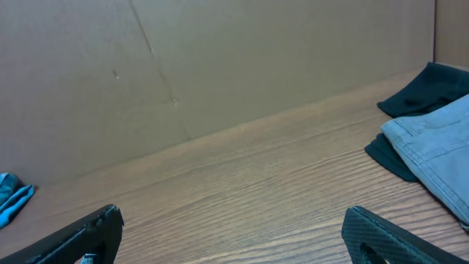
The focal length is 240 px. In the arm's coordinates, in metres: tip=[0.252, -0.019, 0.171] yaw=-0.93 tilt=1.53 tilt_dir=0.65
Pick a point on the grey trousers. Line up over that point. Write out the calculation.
Grey trousers: at (432, 149)
Spot straight below the gripper: below the image
Error right in the image ≈ 0.225 m
Error up in the image ≈ 0.199 m
Image right, in the arm's axes = (cos(yaw), sin(yaw)) = (cos(-0.93), sin(-0.93)) = (0.598, -0.802)
Image up, in the arm's axes = (-sin(yaw), cos(yaw)) = (0.802, 0.598)
Move = error right × image right + error up × image up = 0.225 × (0.598, -0.802) + 0.199 × (0.802, 0.598) = (0.294, -0.061) m
Target = tip + move = (0.252, -0.019) + (0.294, -0.061) = (0.546, -0.080) m
Length of the move = √(0.294² + (-0.061)²) = 0.300 m
Lined up already (within 0.02 m)? 0.300 ≥ 0.02, so no
